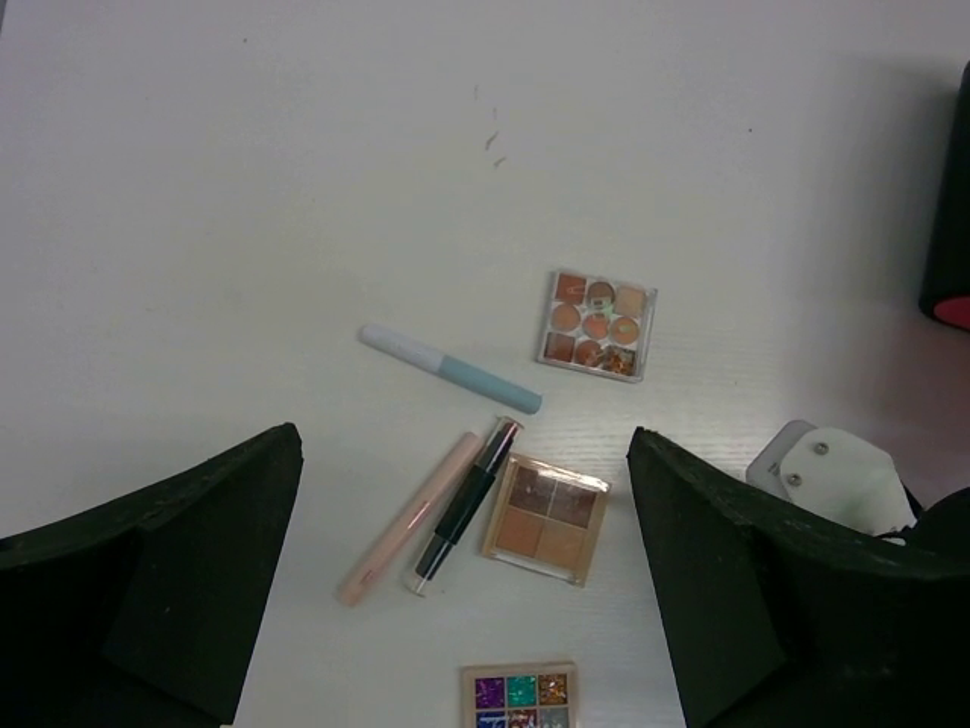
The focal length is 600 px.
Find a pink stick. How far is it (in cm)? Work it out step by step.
Pixel: (409, 519)
Endpoints: (342, 603), (478, 436)
Size in the image = sqrt((478 - 342)^2 + (603 - 436)^2) = 215 px
Actual size: about 13.2 cm
Depth = focal length * actual size / size in the image = 600 * 13.2 / 215 = 36.8 cm
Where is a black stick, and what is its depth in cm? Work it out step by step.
Pixel: (459, 507)
Endpoints: (414, 588), (513, 421)
Size in the image = sqrt((513 - 414)^2 + (588 - 421)^2) = 194 px
Actual size: about 11.9 cm
Depth = focal length * actual size / size in the image = 600 * 11.9 / 194 = 36.8 cm
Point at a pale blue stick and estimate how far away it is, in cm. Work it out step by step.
Pixel: (449, 369)
Endpoints: (360, 329), (540, 408)
Size in the image = sqrt((540 - 360)^2 + (408 - 329)^2) = 197 px
Actual size: about 12.8 cm
Depth = focal length * actual size / size in the image = 600 * 12.8 / 197 = 39.0 cm
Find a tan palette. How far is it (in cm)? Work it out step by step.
Pixel: (547, 519)
Endpoints: (495, 503), (597, 534)
Size in the image = sqrt((597 - 495)^2 + (534 - 503)^2) = 107 px
Actual size: about 6.7 cm
Depth = focal length * actual size / size in the image = 600 * 6.7 / 107 = 37.6 cm
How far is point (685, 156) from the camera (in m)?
0.42
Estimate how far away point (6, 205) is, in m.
0.39
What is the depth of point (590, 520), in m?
0.38
